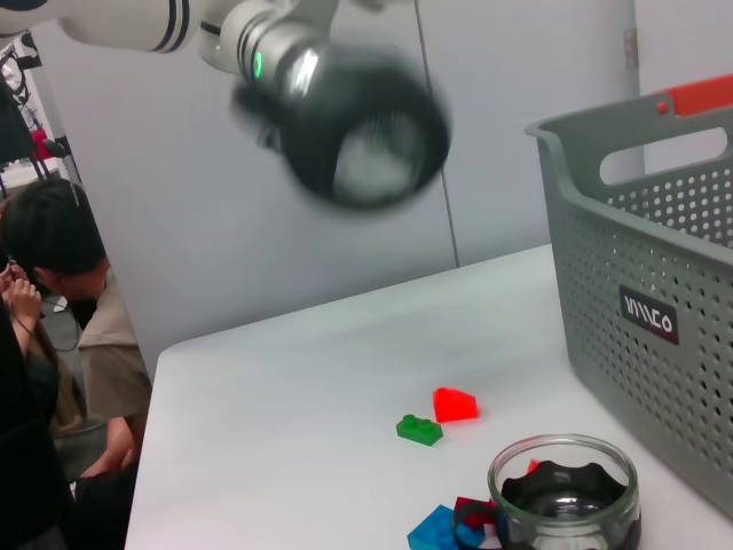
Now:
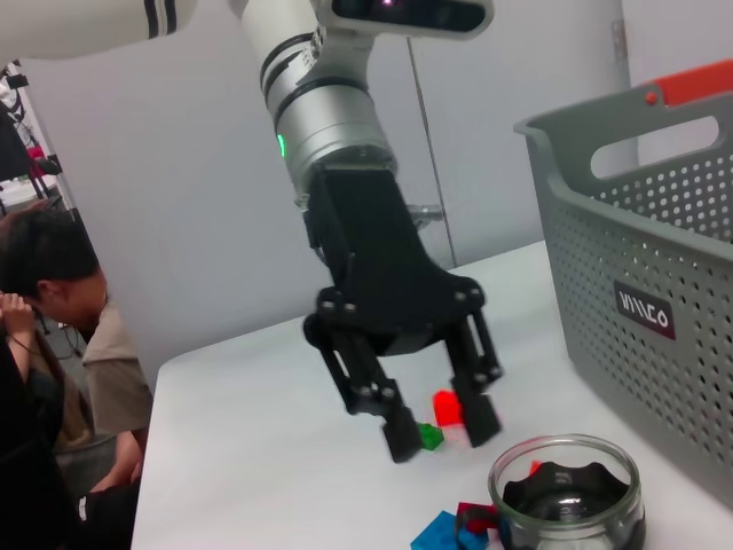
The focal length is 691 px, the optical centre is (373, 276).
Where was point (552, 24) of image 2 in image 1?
[565, 30]
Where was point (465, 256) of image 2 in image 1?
[468, 256]
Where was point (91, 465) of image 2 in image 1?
[82, 451]
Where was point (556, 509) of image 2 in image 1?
[553, 507]
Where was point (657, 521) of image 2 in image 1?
[652, 524]
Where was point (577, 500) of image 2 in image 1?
[574, 499]
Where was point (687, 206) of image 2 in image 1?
[693, 216]
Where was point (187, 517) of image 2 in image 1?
[184, 501]
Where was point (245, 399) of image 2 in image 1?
[245, 388]
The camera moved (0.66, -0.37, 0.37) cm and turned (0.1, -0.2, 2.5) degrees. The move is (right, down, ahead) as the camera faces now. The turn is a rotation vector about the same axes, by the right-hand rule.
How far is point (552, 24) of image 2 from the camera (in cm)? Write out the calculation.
Same point in image 1: (565, 30)
Lens distortion: small
Without the rotation = (565, 30) rotated by (-0.1, 0.2, -2.5) degrees = (557, 23)
Shift in x = 557 - 552 = 5 px, too small to triangulate
Estimated depth ~ 81.4 cm
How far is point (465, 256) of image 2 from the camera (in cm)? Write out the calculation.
Same point in image 1: (468, 256)
Lens distortion: small
Without the rotation = (468, 256) rotated by (-0.1, 0.2, -2.5) degrees = (470, 253)
Shift in x = 470 - 465 = 5 px, too small to triangulate
Estimated depth ~ 87.8 cm
